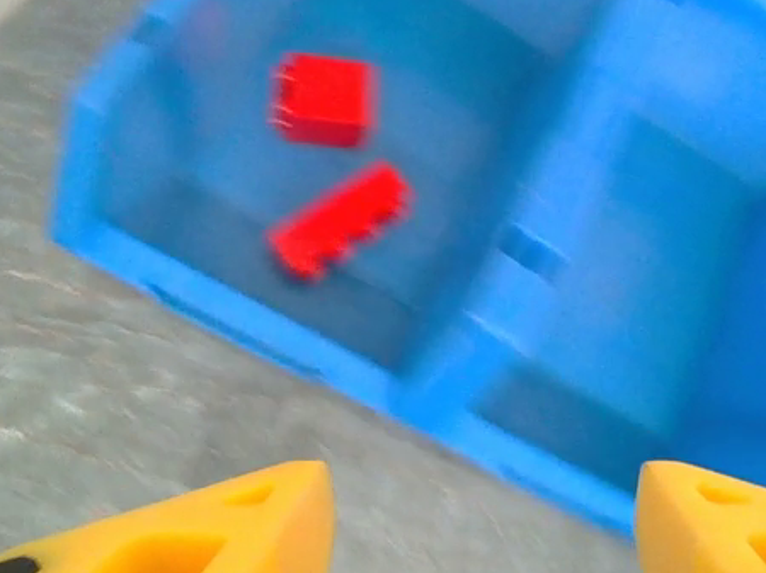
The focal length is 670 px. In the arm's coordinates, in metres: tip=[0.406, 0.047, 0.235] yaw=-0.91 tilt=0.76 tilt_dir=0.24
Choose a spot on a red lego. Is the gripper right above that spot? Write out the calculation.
Red lego: pixel (349, 213)
Going straight down, the gripper lands at: (309, 432)
Offset right in the image: about 0.010 m
Offset up in the image: about 0.094 m
Image right, in the arm's axes = (cos(yaw), sin(yaw)) = (cos(-0.91), sin(-0.91)) = (0.614, -0.790)
Image up, in the arm's axes = (-sin(yaw), cos(yaw)) = (0.790, 0.614)
Move = offset right * image right + offset up * image up = 0.010 * (0.614, -0.790) + 0.094 * (0.790, 0.614) = (0.080, 0.050) m
Target = tip + move = (0.406, 0.047) + (0.080, 0.050) = (0.486, 0.097) m
Length of the move = sqrt(0.080^2 + 0.050^2) = 0.094 m
Lined up (within 0.02 m)? 0.094 >= 0.02, so no
